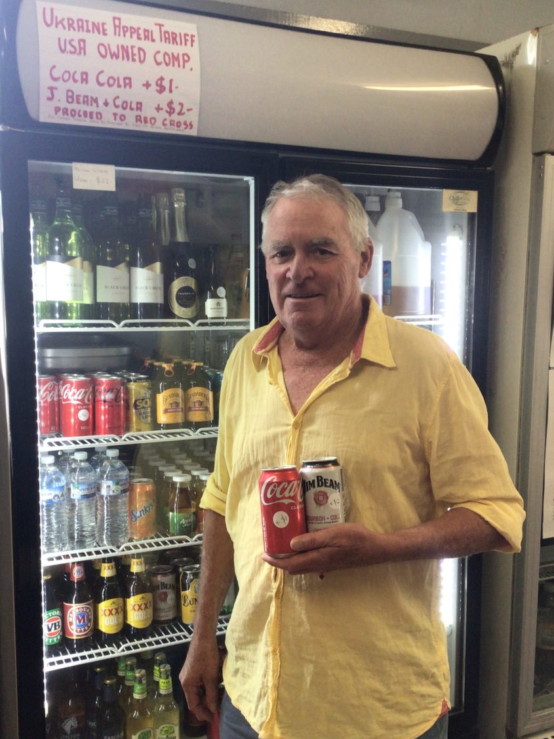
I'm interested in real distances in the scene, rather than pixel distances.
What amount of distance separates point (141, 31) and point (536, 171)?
4.00 ft

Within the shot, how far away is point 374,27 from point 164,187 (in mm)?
1176

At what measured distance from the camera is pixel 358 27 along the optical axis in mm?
2559

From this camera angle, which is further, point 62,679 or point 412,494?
point 62,679

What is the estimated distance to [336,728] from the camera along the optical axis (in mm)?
1250

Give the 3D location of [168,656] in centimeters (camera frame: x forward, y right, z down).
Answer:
(225, -37, 98)

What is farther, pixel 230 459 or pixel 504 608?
pixel 504 608

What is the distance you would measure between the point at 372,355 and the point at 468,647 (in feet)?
4.39

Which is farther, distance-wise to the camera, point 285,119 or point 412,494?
point 285,119

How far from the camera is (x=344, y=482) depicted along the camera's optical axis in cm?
129

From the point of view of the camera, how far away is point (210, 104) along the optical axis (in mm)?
1722

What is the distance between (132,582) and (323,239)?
1.27 m

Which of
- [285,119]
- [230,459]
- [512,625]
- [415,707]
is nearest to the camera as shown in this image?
[415,707]

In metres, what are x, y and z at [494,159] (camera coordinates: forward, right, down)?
(2.14, 0.70, -0.68)

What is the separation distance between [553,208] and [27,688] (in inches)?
78.1

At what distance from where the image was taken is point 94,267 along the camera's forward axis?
1.98 m

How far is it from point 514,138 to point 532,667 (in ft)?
5.56

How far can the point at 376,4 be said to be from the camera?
2.63 m

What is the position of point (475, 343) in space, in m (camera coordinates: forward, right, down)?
(2.15, 0.65, -0.08)

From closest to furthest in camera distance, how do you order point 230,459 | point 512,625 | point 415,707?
point 415,707 → point 230,459 → point 512,625

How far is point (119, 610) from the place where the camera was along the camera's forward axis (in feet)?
6.54

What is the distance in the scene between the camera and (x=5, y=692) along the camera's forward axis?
1883 mm

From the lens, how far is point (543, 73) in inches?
78.2
